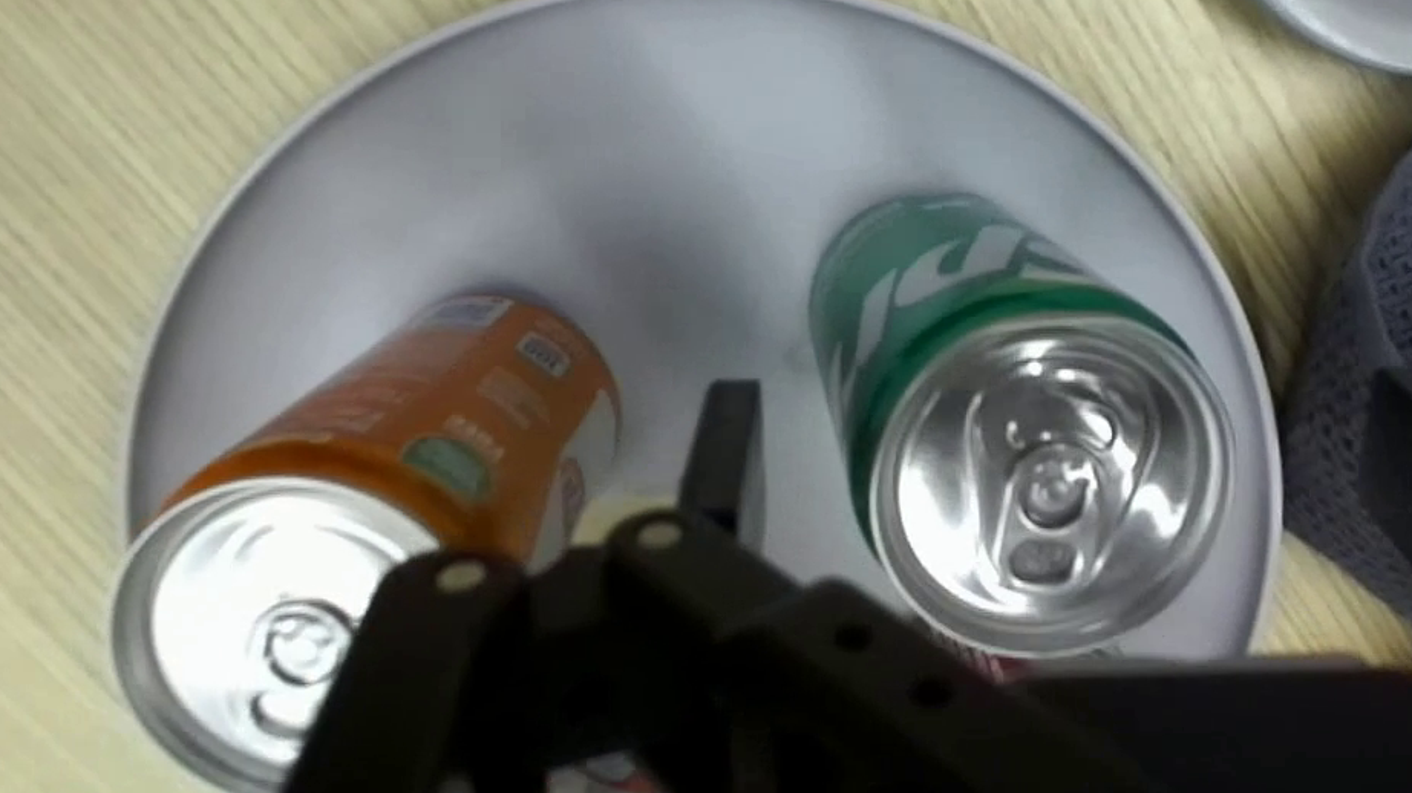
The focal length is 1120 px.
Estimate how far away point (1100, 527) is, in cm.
16.3
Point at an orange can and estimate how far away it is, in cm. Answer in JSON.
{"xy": [429, 398], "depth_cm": 18.5}
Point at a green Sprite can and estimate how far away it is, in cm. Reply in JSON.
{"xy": [936, 257], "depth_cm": 19.0}
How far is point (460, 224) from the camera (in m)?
0.248
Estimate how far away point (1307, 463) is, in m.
0.253
